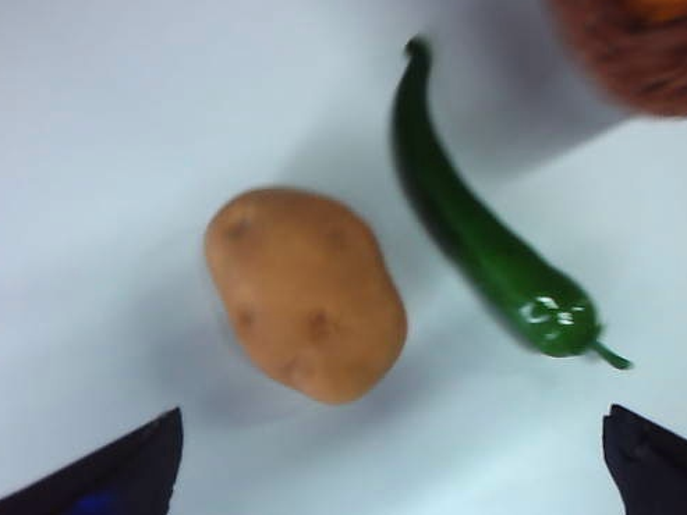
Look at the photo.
how much to nudge the hand left or right for the potato at column 308, row 294
Measure in centimetres.
left: 3.0 centimeters
Depth estimate for the potato at column 308, row 294, please. Measure in centimetres.
about 21.8 centimeters
